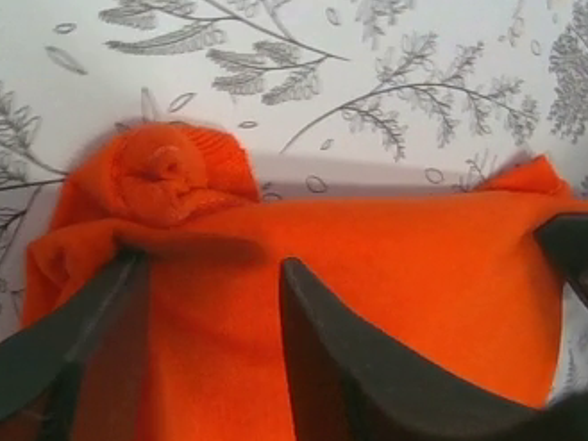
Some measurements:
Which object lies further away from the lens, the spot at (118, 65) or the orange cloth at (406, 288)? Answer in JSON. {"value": "orange cloth at (406, 288)"}
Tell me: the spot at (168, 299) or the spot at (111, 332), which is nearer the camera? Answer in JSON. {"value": "spot at (111, 332)"}
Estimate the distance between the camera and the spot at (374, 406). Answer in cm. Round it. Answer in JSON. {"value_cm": 7}
